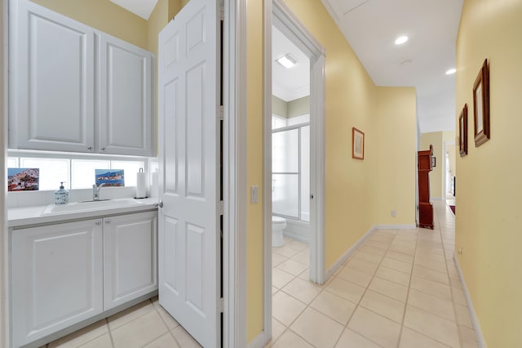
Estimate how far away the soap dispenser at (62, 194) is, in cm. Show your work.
Edge pixels: (61, 181), (61, 204)
Real span ≈ 19.7 cm
Apparent span = 204 − 181 = 23 px
Focal length ≈ 200 px
Depth = focal length × real span ÷ apparent span = 200 × 19.7 ÷ 23 = 171.3 cm
